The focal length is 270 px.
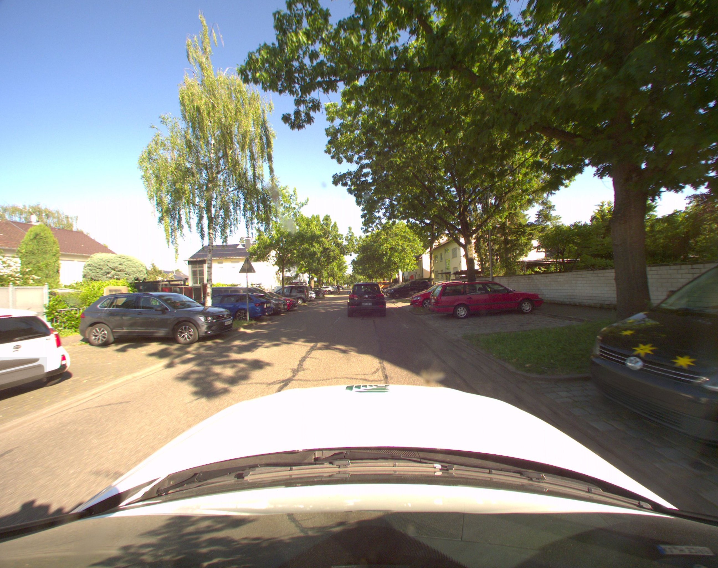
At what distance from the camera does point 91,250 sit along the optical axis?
2708 cm

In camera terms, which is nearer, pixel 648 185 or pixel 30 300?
pixel 648 185

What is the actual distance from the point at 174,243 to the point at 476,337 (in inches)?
456

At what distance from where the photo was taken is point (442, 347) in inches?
262

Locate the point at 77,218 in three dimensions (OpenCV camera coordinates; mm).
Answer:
(-34869, -7598, 32680)

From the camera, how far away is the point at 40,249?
54.2 feet

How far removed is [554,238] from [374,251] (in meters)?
29.2

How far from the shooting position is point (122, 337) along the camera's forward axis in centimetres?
840

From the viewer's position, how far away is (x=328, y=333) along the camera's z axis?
356 inches

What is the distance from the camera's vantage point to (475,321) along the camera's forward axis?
32.7 feet

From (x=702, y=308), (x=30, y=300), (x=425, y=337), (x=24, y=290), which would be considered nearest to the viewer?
(x=702, y=308)

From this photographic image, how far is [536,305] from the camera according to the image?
1084cm

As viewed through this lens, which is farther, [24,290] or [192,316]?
[24,290]

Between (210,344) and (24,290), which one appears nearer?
(210,344)

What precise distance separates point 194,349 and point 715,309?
10943 millimetres

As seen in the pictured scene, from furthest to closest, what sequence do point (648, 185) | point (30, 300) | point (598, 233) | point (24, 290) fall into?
point (598, 233), point (24, 290), point (30, 300), point (648, 185)

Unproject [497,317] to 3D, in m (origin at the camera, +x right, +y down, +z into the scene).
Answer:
(5.25, 1.36, 10.57)

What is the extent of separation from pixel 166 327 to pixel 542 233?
17.3m

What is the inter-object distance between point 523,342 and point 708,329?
3.45m

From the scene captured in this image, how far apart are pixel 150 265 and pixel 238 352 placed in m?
33.9

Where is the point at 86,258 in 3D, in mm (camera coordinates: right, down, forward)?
(-25945, -2257, 25138)

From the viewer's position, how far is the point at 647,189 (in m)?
5.25

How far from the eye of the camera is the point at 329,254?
143 ft
